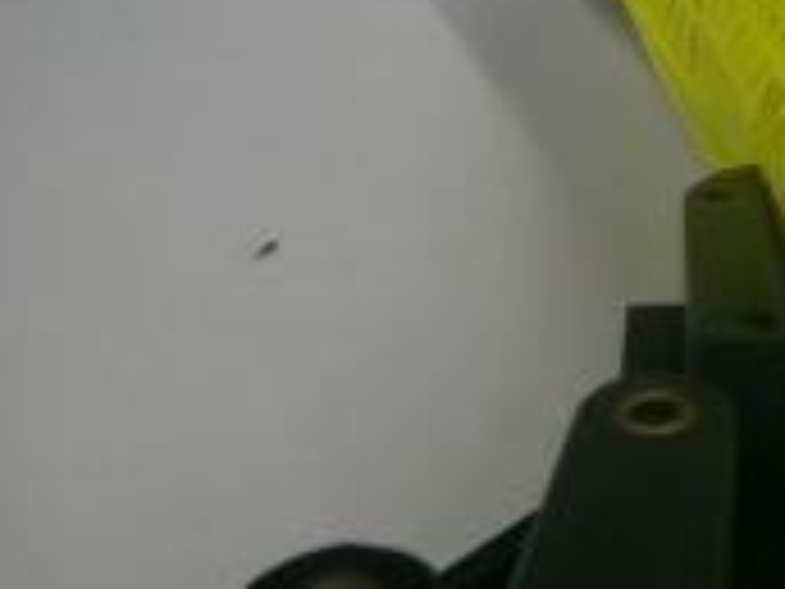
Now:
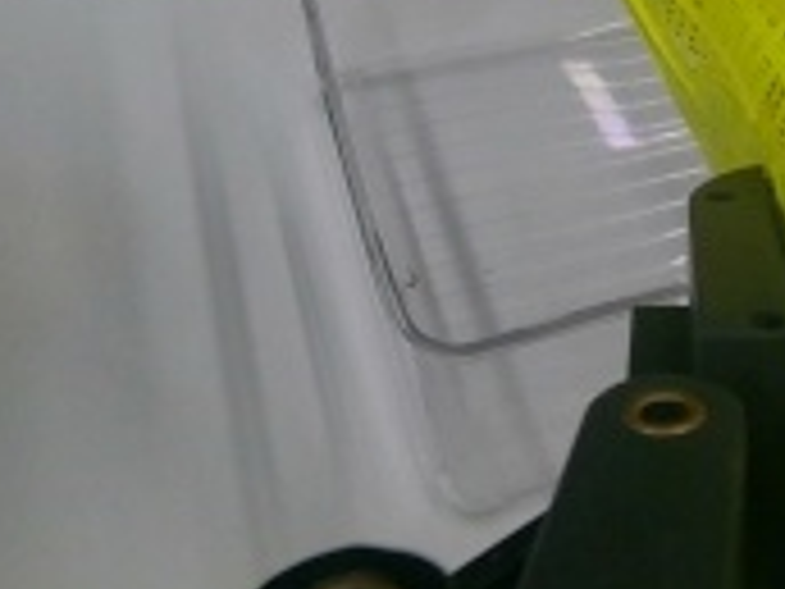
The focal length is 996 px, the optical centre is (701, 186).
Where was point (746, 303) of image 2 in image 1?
on the gripper
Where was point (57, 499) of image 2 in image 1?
out of view
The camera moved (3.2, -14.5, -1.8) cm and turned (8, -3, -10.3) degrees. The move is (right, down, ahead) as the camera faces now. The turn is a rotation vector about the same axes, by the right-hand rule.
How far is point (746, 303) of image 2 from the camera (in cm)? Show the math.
In image 1: it moves with the camera, so can't triangulate
Depth by eye ≈ 8.2 cm
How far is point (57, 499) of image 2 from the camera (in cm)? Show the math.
In image 1: out of view, so can't triangulate
Depth by eye ≈ 22.0 cm
